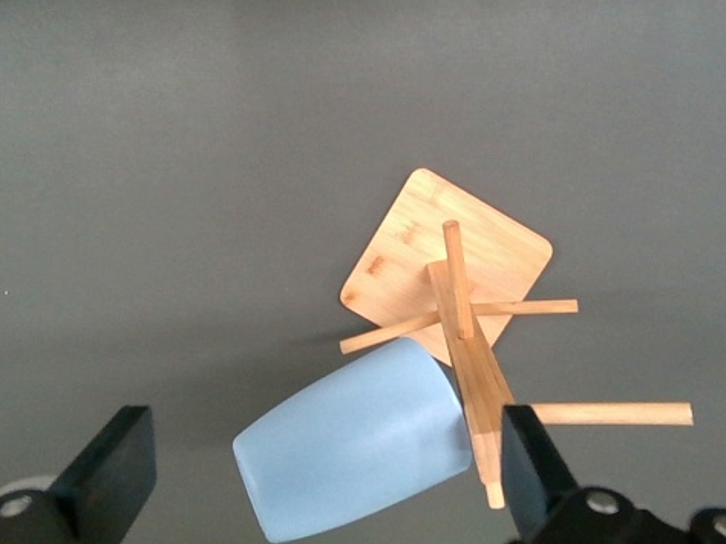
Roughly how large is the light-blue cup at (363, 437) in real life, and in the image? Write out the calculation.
Real size ≈ 10.8 cm
Opposite edges: (250, 494), (454, 392)
Apparent size = √((454 − 250)² + (494 − 392)²) = 228 px
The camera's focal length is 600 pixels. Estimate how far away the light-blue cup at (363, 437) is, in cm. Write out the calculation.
Depth = focal length × real size ÷ apparent size = 600 × 10.8 ÷ 228 = 28.4 cm
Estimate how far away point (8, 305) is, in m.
0.631
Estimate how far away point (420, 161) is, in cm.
58.4
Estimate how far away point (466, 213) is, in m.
0.582
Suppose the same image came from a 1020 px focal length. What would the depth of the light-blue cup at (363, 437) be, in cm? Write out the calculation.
Depth = focal length × real size ÷ apparent size = 1020 × 10.8 ÷ 228 = 48.3 cm
